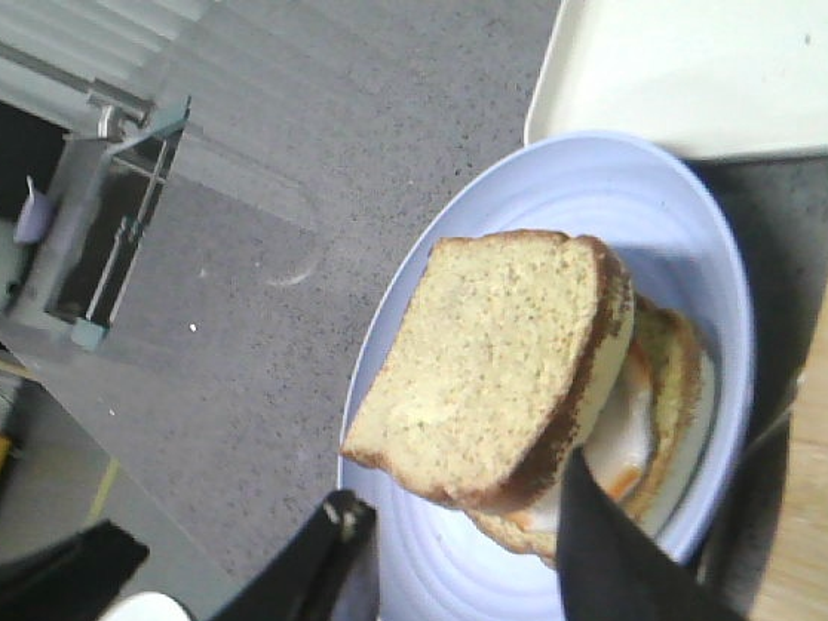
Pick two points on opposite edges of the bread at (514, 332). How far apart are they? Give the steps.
Real size ≈ 10.4 cm
Edge pixels: (436, 501), (561, 232)
Size in the image = √((561 - 436)² + (501 - 232)²) = 297 px
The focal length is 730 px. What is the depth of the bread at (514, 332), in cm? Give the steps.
Distance from the camera = focal length · real size / size in the image = 730 · 10.4 / 297 = 25.6 cm
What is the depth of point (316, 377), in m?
0.476
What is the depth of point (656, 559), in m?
0.087
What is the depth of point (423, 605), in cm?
31.4
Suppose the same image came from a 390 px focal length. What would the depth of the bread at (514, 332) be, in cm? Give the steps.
Distance from the camera = focal length · real size / size in the image = 390 · 10.4 / 297 = 13.7 cm
